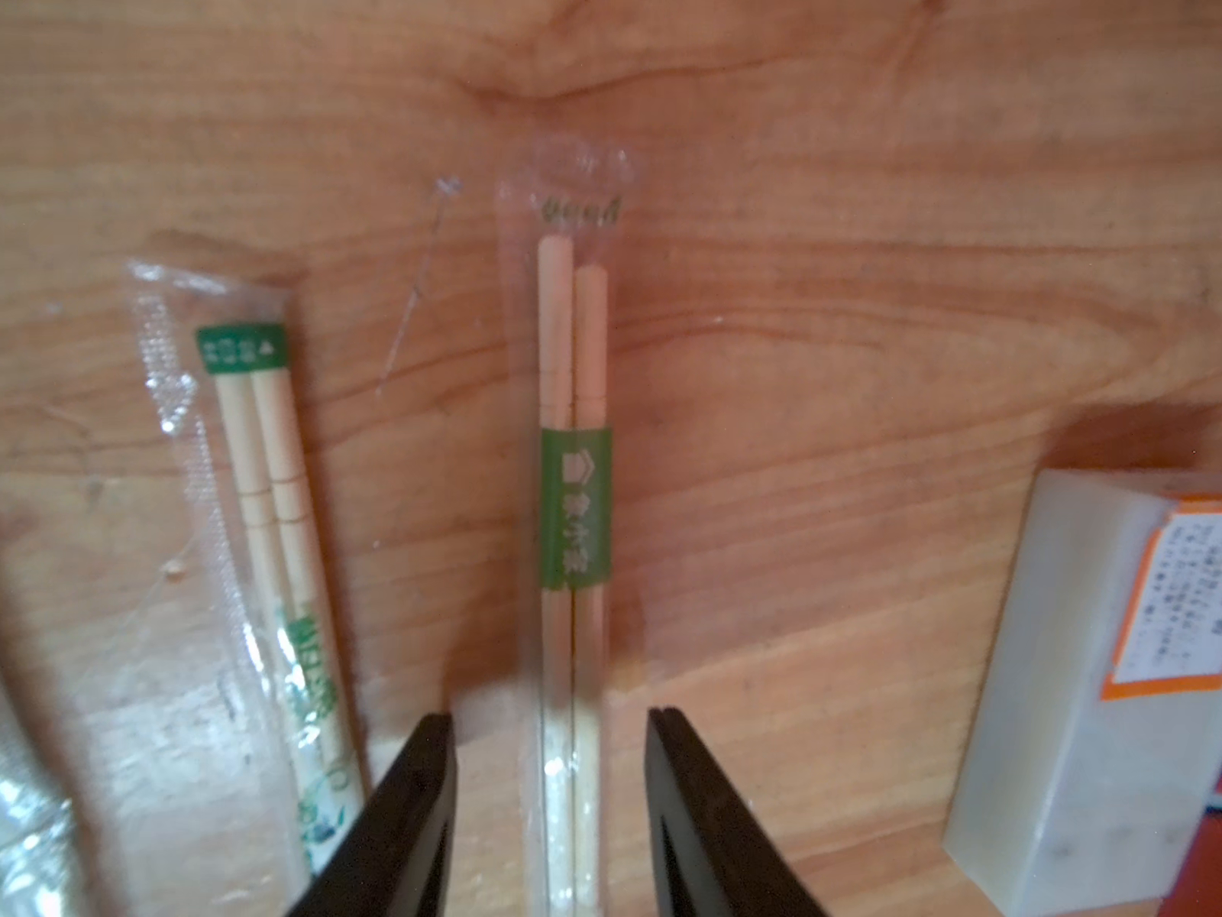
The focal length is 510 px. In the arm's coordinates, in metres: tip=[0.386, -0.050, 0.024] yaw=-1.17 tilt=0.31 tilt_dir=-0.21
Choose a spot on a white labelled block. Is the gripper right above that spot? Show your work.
White labelled block: at (1120, 699)
Going straight down, the gripper lands at: (549, 715)
Gap right in the image ≈ 0.119 m
Gap up in the image ≈ -0.001 m
Image right, in the arm's axes = (cos(yaw), sin(yaw)) = (cos(-1.17), sin(-1.17)) = (0.390, -0.921)
Image up, in the arm's axes = (-sin(yaw), cos(yaw)) = (0.921, 0.390)
Move = gap right × image right + gap up × image up = 0.119 × (0.390, -0.921) + (-0.001) × (0.921, 0.390) = (0.045, -0.110) m
New position = tip + move = (0.386, -0.050) + (0.045, -0.110) = (0.431, -0.160) m
Distance to move = √(0.045² + (-0.110)²) = 0.119 m
Lined up (within 0.02 m)? 0.119 ≥ 0.02, so no
